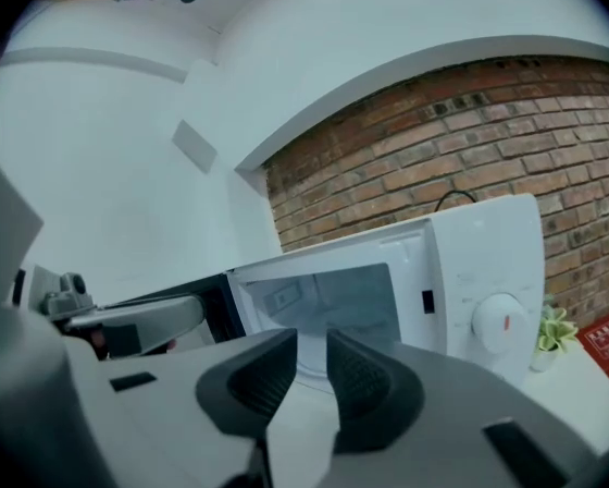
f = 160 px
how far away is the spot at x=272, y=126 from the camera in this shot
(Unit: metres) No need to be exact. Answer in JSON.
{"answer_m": 0.49}
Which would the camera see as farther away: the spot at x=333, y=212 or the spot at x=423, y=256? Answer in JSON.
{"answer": "spot at x=333, y=212"}
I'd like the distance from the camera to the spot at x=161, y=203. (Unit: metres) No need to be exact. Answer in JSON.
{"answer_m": 0.51}
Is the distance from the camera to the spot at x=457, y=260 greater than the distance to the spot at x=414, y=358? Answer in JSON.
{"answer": true}
